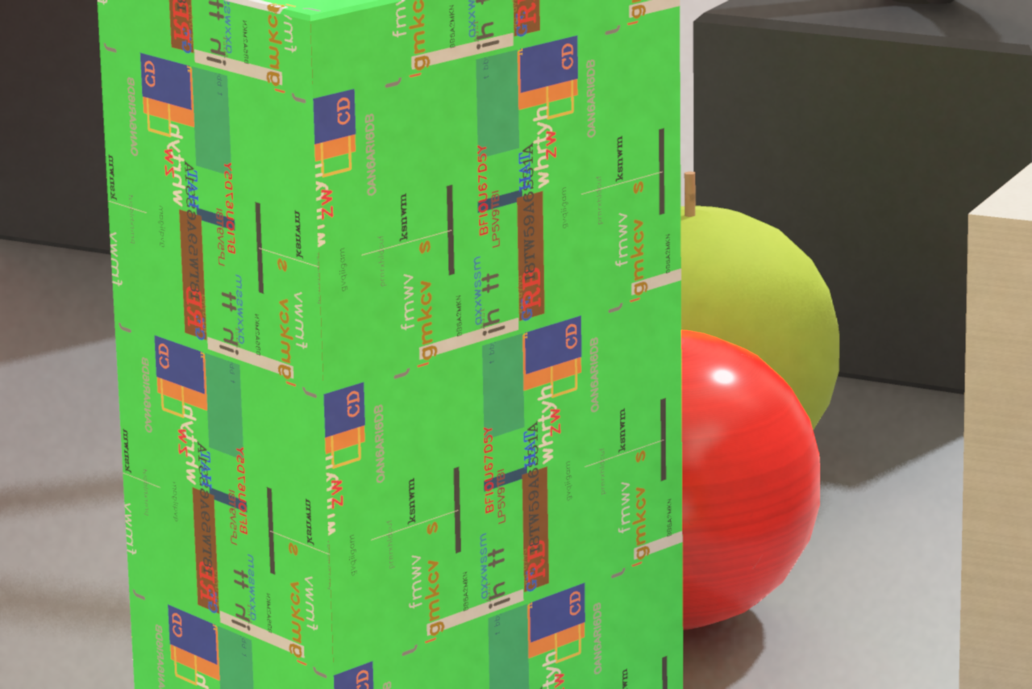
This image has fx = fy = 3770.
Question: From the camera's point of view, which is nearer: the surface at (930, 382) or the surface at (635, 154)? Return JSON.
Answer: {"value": "surface at (635, 154)"}

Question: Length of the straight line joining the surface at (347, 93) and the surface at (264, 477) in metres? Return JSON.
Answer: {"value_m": 0.075}

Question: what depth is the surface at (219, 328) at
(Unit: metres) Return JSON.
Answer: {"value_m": 0.678}

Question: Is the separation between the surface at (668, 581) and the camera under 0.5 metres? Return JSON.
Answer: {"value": false}

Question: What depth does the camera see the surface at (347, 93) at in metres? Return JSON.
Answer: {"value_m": 0.648}

